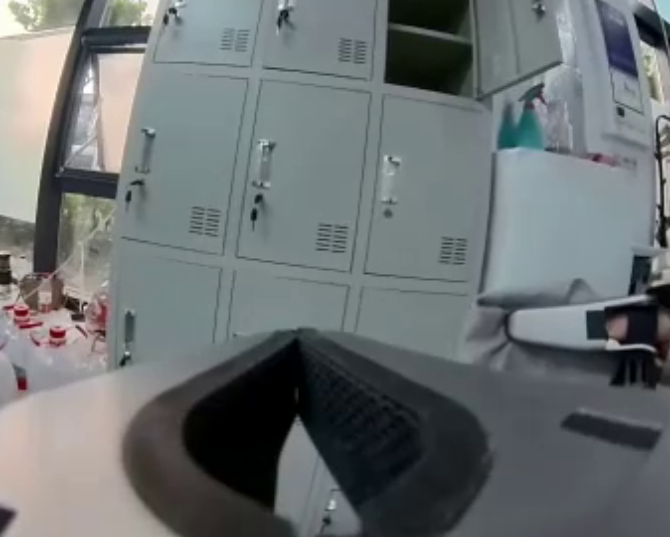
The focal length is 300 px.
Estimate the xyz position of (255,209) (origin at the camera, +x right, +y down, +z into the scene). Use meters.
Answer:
(-0.174, -0.125, 0.635)

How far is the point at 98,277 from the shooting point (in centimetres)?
132.8

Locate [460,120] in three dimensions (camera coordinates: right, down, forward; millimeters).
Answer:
(317, -344, 654)

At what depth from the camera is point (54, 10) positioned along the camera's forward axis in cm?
92.3

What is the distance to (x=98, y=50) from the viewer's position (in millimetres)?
1054

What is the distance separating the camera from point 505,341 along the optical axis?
232mm

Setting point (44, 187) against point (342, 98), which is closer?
point (342, 98)

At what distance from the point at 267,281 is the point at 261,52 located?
0.540 metres

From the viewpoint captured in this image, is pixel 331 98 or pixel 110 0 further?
pixel 110 0

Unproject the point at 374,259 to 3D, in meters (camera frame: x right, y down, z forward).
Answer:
(0.090, -0.019, 0.694)

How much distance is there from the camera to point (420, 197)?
679 mm

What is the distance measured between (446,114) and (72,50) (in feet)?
6.320

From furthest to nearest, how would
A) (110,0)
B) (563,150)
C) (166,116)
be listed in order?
(110,0), (563,150), (166,116)

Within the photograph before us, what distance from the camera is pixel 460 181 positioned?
68.4 centimetres

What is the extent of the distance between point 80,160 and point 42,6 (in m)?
1.234

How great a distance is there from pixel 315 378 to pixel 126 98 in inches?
68.68

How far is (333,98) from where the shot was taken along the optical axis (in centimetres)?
60.6

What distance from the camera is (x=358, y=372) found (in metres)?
0.089

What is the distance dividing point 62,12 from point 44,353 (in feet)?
6.502

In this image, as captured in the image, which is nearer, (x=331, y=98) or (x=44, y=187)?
(x=331, y=98)

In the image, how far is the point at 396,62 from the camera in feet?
2.512

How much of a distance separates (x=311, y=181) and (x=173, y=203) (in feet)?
1.056

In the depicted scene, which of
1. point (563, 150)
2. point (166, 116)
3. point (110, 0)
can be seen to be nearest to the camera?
point (166, 116)
